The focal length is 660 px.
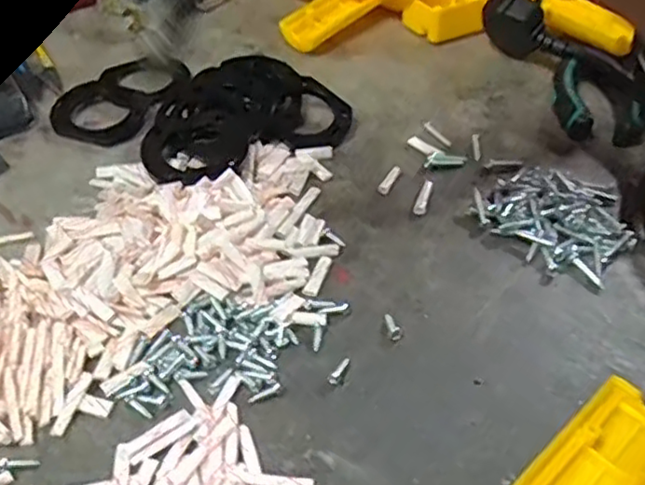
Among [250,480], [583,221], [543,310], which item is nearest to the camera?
[250,480]

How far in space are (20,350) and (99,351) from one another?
0.101ft

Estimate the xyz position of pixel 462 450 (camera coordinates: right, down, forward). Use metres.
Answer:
(0.055, 0.081, 0.258)

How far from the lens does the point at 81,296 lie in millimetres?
297

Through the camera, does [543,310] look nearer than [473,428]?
No

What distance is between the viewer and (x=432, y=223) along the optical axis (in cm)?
34.8

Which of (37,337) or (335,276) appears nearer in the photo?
(37,337)

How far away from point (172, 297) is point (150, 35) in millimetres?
258

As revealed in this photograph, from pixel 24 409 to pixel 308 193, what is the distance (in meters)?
0.173

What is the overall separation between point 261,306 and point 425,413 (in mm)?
86

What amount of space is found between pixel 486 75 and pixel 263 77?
0.157 meters

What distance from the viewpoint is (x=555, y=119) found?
41.4 cm

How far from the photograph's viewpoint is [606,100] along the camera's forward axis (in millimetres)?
429

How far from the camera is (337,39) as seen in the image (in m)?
0.492

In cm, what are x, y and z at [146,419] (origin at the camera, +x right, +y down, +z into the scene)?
(-7.0, 7.0, 26.5)

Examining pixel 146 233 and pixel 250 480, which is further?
pixel 146 233

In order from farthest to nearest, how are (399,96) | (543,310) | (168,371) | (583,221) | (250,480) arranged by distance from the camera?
(399,96), (583,221), (543,310), (168,371), (250,480)

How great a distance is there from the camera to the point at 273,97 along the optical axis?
1.327 feet

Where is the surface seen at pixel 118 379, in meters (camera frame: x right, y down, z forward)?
(-0.084, 0.057, 0.275)

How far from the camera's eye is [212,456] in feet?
0.820

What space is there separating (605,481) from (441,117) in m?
0.247

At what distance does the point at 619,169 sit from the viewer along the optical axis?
0.381 meters

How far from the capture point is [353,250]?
33.4 centimetres
